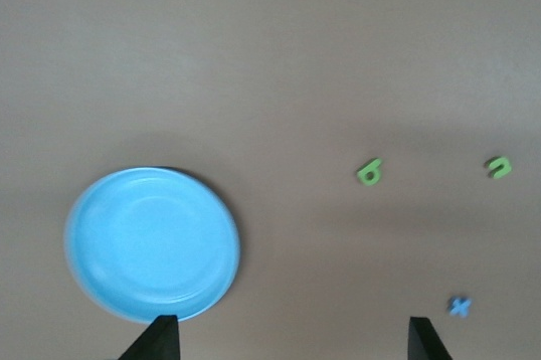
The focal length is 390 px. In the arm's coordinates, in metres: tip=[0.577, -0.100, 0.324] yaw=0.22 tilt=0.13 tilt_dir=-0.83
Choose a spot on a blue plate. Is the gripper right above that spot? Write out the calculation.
Blue plate: at (153, 244)
Where the gripper would land: (293, 189)
Offset right in the picture ≈ -0.176 m
Offset up in the picture ≈ -0.065 m
Picture right, in the arm's axes = (cos(yaw), sin(yaw)) = (cos(0.22), sin(0.22)) = (0.976, 0.218)
Picture up, in the arm's axes = (-sin(yaw), cos(yaw)) = (-0.218, 0.976)
Move = offset right · picture right + offset up · picture up = -0.176 · (0.976, 0.218) + (-0.065) · (-0.218, 0.976) = (-0.158, -0.102) m
Target = tip + move = (0.577, -0.100) + (-0.158, -0.102) = (0.419, -0.202) m
Distance to move = √((-0.158)² + (-0.102)²) = 0.188 m
Lined up (within 0.02 m)? 0.188 ≥ 0.02, so no
